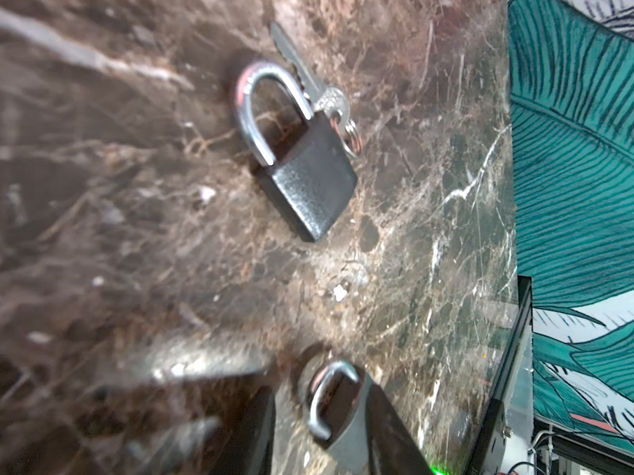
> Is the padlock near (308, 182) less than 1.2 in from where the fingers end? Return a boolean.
False
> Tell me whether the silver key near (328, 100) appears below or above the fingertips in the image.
Above
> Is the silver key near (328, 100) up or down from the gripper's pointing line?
Up
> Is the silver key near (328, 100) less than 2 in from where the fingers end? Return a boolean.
False
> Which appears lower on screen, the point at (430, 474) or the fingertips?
The point at (430, 474)
